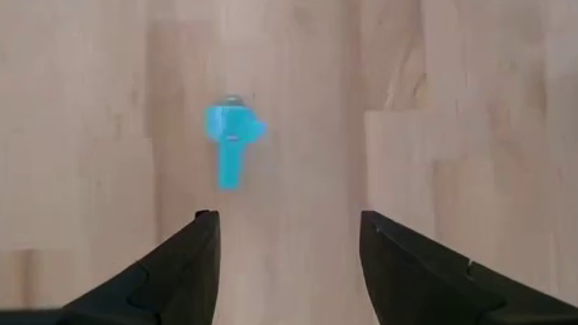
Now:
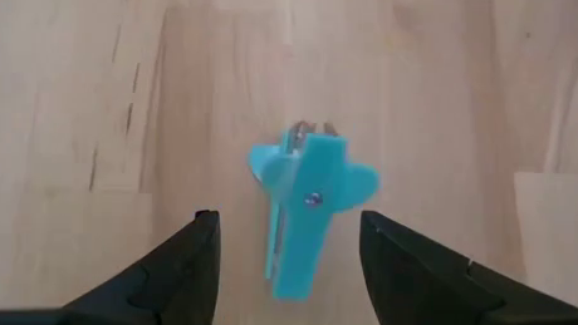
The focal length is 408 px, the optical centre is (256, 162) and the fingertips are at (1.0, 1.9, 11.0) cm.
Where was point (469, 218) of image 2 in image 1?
[334, 142]
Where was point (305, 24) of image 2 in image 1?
[235, 26]
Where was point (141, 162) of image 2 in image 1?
[143, 118]
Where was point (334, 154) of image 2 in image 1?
[240, 118]
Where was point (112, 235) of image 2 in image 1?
[132, 162]
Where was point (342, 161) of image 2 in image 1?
[244, 121]
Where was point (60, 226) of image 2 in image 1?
[103, 160]
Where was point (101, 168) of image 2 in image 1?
[122, 124]
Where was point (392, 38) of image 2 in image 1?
[291, 31]
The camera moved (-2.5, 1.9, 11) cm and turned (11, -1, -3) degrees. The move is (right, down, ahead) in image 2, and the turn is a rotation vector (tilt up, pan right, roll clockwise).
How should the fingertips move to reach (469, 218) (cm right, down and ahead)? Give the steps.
Same point in image 1: (334, 142)
Lens distortion: small
Without the rotation = (334, 142) rotated by (-11, 1, 3) degrees = (341, 225)
Shift in x = 341 - 469 = -128 px
Pixels from centre = 341 - 256 = 85 px
Depth = (focal length · move right - pixels from centre · move ahead) / shift = (408 · (-2.5) - 85 · 11) / (-128) = (-1020 - 935) / (-128) = -1955 / (-128) = 15.3 cm
Right of the camera ≈ 8.1 cm
Down from the camera ≈ 2.2 cm
Offset = (right, down, depth) - fingertips = (8.1, 2.2, 15.3) - (1.0, 1.9, 11.0) = (7.1, 0.3, 4.3) cm
Is that point where the fingertips would close? no
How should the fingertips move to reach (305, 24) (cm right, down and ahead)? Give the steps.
Same point in image 1: (235, 26)
Lens distortion: small
Without the rotation = (235, 26) rotated by (-11, 1, 3) degrees = (248, 108)
Shift in y = 108 - 24 = 84 px
Pixels from centre = 108 - 162 = -54 px
Depth = (focal length · move down - pixels from centre · move ahead) / shift = (408 · 1.9 - (-54) · 11) / 84 = (775.2 - (-594)) / 84 = 1369.2 / 84 = 16.3 cm
Right of the camera = (x - centre x) · depth / focal length = (305 - 256) · 16.3 / 408 = 2.0 cm
Down from the camera = (y - centre y) · depth / focal length = (24 - 162) · 16.3 / 408 = -5.5 cm
Offset = (right, down, depth) - fingertips = (2.0, -5.5, 16.3) - (1.0, 1.9, 11.0) = (1.0, -7.4, 5.3) cm
Is that point where the fingertips would close? no
